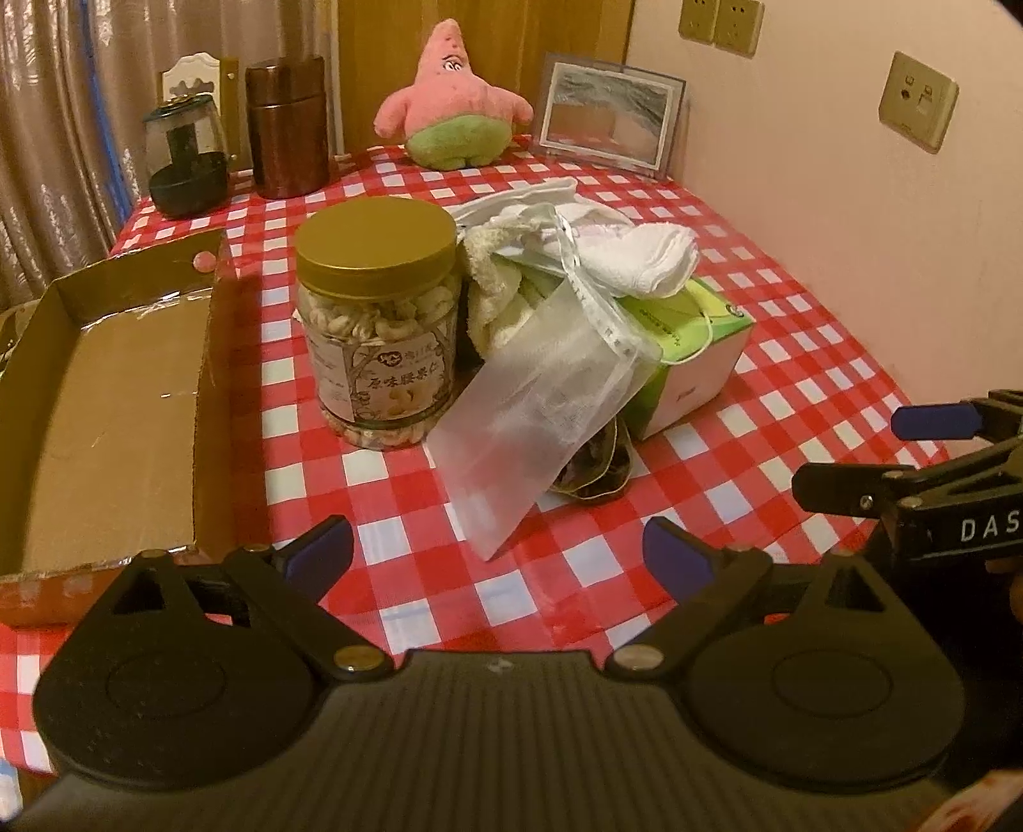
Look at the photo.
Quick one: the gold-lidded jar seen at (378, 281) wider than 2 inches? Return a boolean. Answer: True
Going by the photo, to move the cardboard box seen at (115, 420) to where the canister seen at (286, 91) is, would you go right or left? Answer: Right
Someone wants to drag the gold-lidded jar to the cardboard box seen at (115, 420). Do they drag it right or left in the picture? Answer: Left
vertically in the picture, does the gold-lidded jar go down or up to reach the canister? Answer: Up
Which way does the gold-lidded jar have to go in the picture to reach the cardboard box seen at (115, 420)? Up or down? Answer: Down
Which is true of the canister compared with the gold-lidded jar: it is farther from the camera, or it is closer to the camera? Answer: Farther
